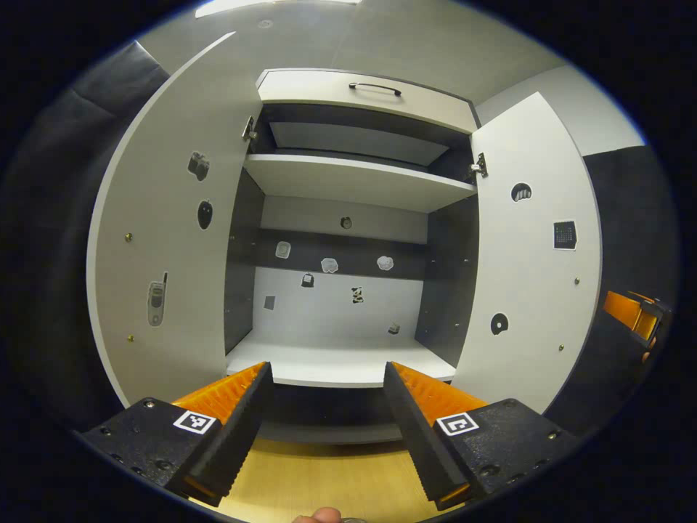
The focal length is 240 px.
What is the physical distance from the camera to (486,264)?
0.358m

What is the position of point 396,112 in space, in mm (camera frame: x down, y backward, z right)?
(-338, -371, 104)

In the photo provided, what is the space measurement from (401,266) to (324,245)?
8.75 inches

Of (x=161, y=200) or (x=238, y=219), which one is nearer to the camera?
(x=161, y=200)

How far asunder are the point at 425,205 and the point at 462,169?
156mm

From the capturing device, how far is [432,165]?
0.598 meters

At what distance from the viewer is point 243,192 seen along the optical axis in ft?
1.332

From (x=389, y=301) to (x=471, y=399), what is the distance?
547mm

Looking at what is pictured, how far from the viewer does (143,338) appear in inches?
5.06

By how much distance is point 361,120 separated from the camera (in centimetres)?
41.5

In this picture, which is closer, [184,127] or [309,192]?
[184,127]

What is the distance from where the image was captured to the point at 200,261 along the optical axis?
0.244 m

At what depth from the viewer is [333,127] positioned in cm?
46.5

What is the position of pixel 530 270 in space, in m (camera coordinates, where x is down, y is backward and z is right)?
(0.013, -0.252, 0.256)

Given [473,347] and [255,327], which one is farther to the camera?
[255,327]

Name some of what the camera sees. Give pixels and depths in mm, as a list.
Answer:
- cabinet shelf [332, 367]: 400 mm

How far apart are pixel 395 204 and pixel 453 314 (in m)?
0.346

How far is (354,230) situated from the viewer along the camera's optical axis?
62.6cm
